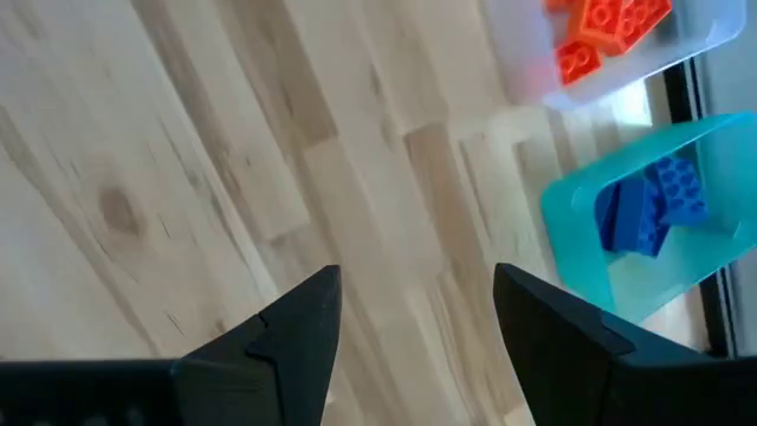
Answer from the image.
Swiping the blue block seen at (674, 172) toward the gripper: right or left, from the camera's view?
left
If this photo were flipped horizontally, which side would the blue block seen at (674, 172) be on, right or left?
left
